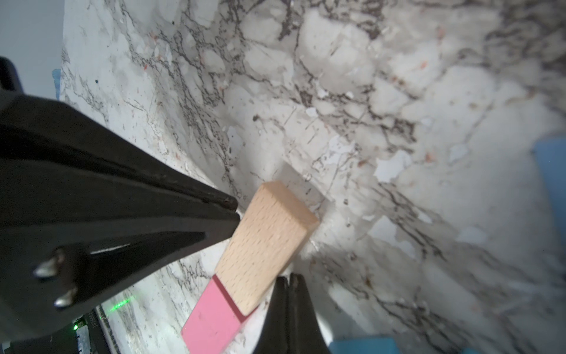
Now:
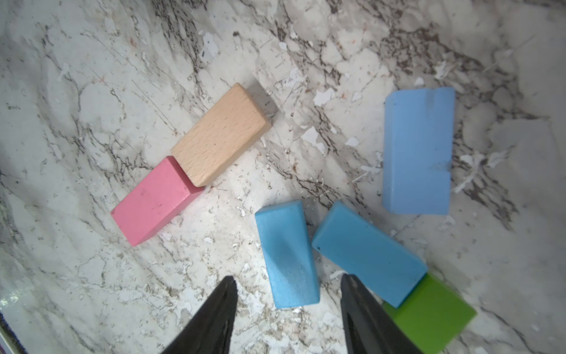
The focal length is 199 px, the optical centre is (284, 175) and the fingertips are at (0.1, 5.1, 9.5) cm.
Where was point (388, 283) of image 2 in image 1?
out of view
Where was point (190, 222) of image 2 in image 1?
[252, 343]
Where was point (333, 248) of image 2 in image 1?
out of view
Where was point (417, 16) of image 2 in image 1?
out of view
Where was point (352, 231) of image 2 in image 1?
out of view
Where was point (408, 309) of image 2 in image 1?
out of view
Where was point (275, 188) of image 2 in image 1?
[346, 312]
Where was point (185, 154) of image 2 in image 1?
[227, 275]
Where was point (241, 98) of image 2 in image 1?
[270, 202]
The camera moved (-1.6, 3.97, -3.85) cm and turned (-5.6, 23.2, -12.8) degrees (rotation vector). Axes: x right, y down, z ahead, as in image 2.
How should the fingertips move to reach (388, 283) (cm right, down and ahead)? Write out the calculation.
Match in image 1: out of view, so can't triangulate
Estimated depth ≈ 11.1 cm
Right of the camera ≈ 5.8 cm
Down from the camera ≈ 5.6 cm
Offset = (right, down, depth) − fingertips = (5.8, 5.6, 11.1) − (0.1, 5.1, 9.5) = (5.7, 0.5, 1.6) cm
Is that point where the fingertips would close? no
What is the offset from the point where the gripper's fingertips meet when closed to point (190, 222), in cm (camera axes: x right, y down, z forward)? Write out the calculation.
Match in image 1: (252, 343)
Lens distortion: small
Without the rotation = (252, 343) rotated by (5.6, -23.2, 12.8) degrees = (123, 320)
Parallax in y = 320 − 222 = 98 px
Pixels from centre = 320 − 175 = 145 px
Depth = (focal length × move down − pixels from centre × move ahead) / parallax = (199 × 3.97 − 145 × (-3.85)) / 98 = (790.03 − (-558.25)) / 98 = 1348.28 / 98 = 13.8 cm
Right of the camera ≈ -6.6 cm
Down from the camera ≈ 3.0 cm
Offset = (right, down, depth) − fingertips = (-6.6, 3.0, 13.8) − (0.1, 5.1, 9.5) = (-6.7, -2.1, 4.3) cm
Is that point where the fingertips would close? no
